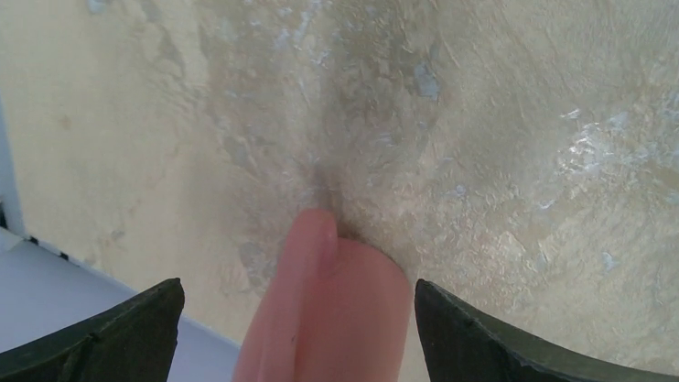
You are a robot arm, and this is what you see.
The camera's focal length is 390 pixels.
How far left/right must the TCP travel to sit in line with the pink mug?
Right 1.4 cm.
Depth of the pink mug from the viewer?
(A) 17.0 cm
(B) 31.1 cm
(A)
